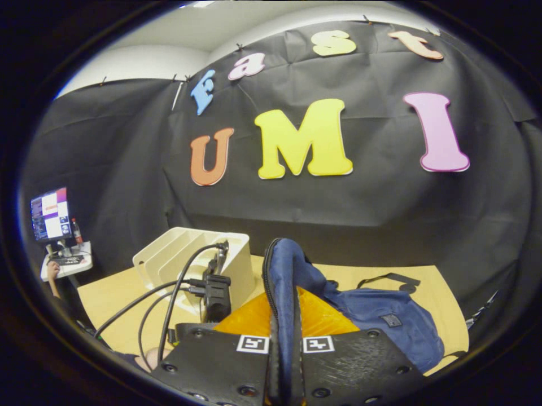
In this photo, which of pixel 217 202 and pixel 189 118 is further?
pixel 189 118

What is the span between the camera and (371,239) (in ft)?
1.687

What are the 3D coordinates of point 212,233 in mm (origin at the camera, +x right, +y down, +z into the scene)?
(-188, 107, 568)

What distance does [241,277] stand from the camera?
1.387 ft

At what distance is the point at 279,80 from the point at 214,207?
0.708 metres

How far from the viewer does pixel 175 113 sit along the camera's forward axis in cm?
104.6

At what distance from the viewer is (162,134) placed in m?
1.050

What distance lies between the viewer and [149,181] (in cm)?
100.4

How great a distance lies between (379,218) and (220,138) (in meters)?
0.763

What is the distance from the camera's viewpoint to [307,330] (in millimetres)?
72

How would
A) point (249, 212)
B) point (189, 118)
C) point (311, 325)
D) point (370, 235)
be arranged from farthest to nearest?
point (189, 118) → point (249, 212) → point (370, 235) → point (311, 325)

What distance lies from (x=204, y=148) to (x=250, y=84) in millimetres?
434

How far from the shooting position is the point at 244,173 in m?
0.747

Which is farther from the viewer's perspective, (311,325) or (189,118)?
(189,118)

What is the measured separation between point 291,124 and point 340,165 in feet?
0.812

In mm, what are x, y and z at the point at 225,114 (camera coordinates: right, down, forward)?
(-225, -493, 791)

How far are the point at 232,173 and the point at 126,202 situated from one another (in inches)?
28.27

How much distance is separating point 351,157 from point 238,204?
1.597ft

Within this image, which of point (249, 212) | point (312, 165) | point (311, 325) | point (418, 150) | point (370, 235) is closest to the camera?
point (311, 325)

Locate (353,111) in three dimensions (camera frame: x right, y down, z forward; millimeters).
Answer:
(255, -344, 490)

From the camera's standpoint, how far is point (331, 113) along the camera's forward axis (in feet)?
1.743

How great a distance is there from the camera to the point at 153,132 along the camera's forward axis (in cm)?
96.9

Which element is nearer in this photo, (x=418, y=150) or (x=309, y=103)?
(x=418, y=150)
